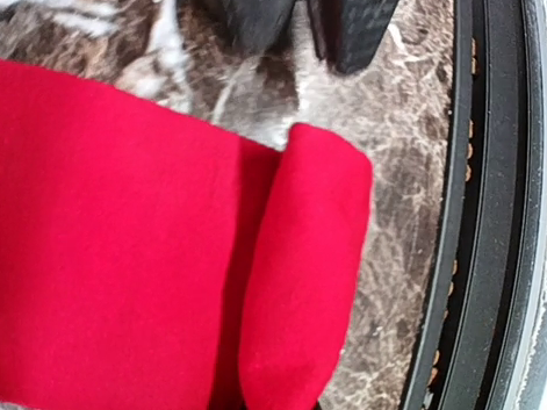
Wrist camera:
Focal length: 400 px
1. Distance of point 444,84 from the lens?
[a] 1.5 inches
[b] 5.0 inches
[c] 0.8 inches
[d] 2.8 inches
b
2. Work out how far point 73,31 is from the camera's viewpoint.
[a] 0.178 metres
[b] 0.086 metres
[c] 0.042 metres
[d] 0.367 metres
b
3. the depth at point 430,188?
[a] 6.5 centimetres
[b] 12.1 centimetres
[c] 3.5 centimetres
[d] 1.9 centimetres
b
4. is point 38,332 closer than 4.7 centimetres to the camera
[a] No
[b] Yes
a
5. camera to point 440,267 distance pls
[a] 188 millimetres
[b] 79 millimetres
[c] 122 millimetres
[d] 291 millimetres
c
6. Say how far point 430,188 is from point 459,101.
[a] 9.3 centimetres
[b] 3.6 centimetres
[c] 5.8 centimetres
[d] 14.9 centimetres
b
